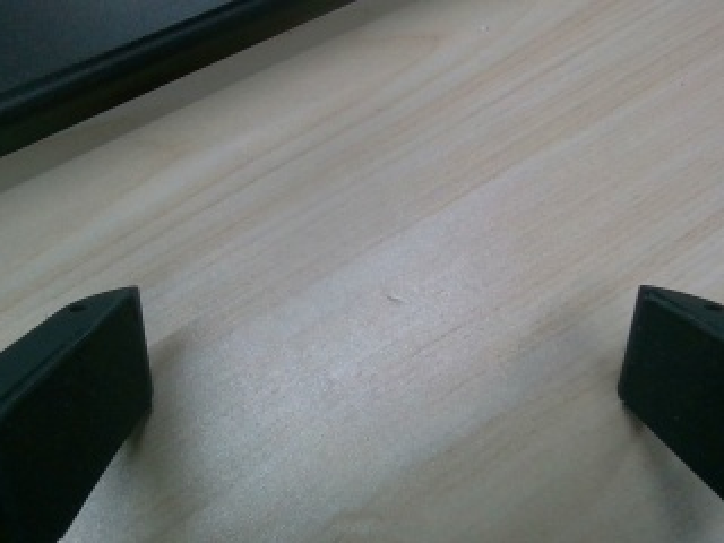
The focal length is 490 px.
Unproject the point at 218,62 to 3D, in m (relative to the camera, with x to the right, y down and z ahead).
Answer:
(-0.043, -0.062, 0.143)

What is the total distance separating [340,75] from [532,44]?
61 mm

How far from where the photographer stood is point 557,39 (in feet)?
0.511

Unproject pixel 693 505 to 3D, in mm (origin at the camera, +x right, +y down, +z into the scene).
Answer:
(57, 40, 87)

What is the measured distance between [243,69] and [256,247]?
0.200ft

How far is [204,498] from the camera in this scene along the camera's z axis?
3.63 inches

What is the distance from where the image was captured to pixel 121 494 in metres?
0.092

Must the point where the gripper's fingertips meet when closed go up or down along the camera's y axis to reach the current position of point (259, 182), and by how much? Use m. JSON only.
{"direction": "up", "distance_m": 0.031}

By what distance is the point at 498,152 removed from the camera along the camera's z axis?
13.4cm

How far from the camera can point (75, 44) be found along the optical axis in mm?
135

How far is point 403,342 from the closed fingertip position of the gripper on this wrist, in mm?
11

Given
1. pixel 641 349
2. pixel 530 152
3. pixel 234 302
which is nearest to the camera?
pixel 641 349

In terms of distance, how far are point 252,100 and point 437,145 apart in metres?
0.054

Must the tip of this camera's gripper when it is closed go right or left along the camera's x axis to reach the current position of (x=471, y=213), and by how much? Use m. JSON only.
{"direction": "right", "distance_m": 0.024}

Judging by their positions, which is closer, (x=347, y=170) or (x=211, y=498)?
(x=211, y=498)

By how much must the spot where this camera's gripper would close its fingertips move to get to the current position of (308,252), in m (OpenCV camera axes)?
(-0.016, -0.012, 0.003)

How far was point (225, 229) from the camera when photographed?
11.8 cm

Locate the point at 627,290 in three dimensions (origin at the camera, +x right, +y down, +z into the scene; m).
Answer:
(0.062, 0.005, 0.118)

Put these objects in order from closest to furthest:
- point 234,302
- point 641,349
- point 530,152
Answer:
point 641,349
point 234,302
point 530,152

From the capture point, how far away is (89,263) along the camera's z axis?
0.112m

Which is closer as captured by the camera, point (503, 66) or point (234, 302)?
point (234, 302)

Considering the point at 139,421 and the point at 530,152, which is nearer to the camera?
the point at 139,421

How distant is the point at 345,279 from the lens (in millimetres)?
114

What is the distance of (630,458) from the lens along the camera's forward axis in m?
0.101

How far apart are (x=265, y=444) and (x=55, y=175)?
8.9 cm

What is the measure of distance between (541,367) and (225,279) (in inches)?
2.87

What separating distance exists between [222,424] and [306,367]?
0.020 meters
